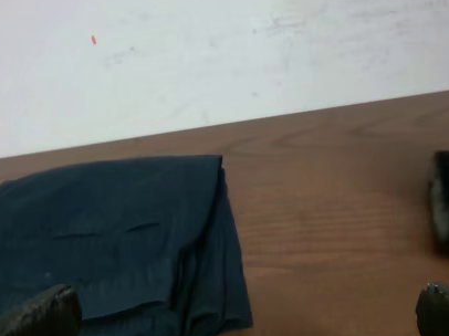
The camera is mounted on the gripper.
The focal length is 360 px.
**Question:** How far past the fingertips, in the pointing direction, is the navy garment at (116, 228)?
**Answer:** About 7.6 inches, forward only.

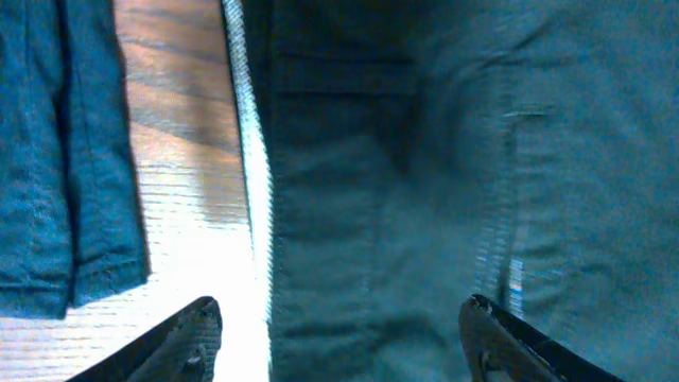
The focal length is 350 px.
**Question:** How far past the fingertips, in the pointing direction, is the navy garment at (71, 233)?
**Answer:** About 1.1 inches, forward only.

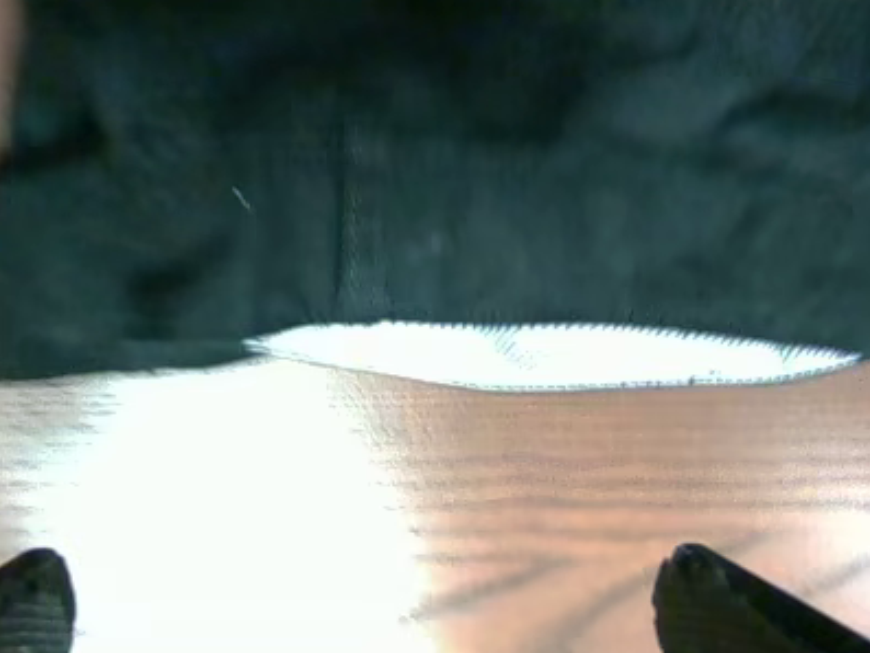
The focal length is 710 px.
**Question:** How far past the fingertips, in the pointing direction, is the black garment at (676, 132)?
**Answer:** About 4.9 inches, forward only.

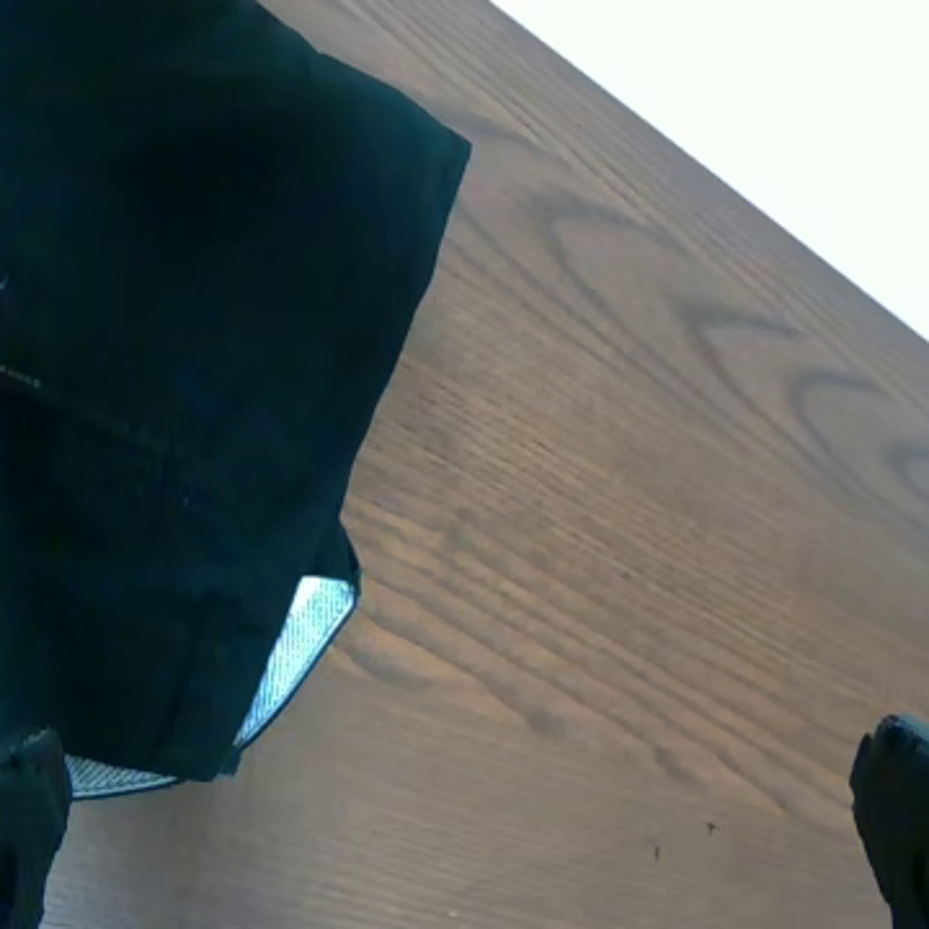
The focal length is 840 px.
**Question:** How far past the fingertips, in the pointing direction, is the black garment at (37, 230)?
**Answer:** About 6.8 inches, forward only.

